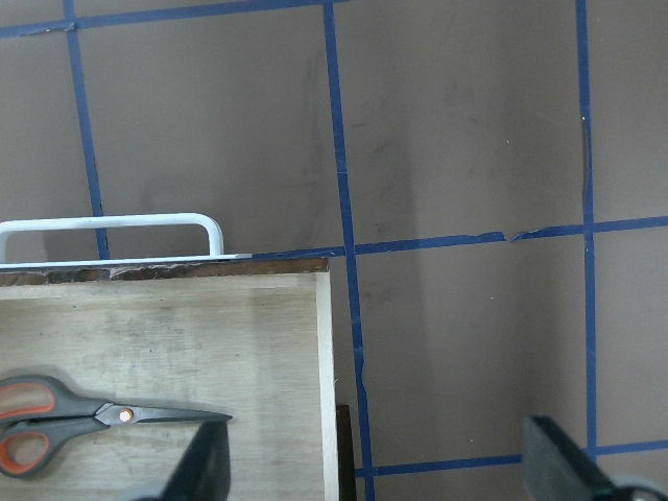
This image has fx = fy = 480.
(1) How far are the fingers' ends from the handle at (28,444)? In centimeters, please.
Solution: It measures 34.2 centimetres.
